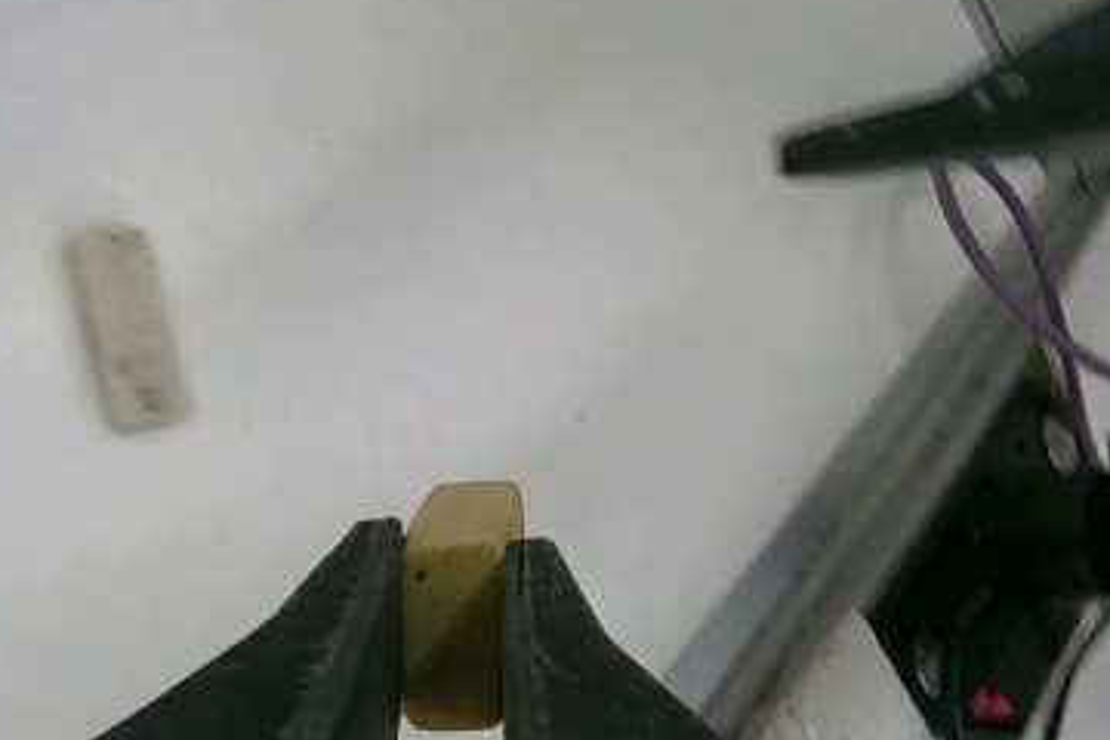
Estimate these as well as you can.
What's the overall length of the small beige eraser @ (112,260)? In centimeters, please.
5.7 cm
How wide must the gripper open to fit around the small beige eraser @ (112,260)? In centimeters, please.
2.3 cm
